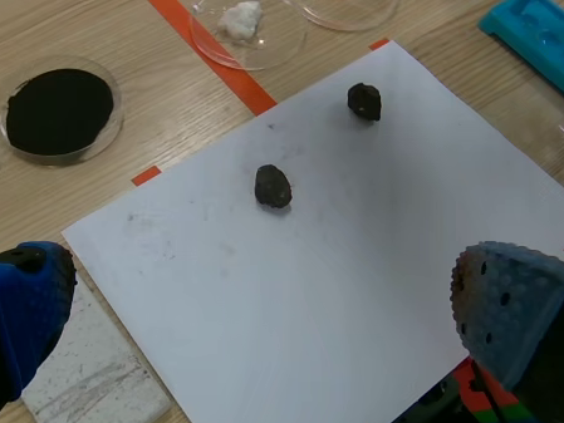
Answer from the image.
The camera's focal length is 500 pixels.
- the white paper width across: 21.4 cm
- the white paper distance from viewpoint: 30.9 cm
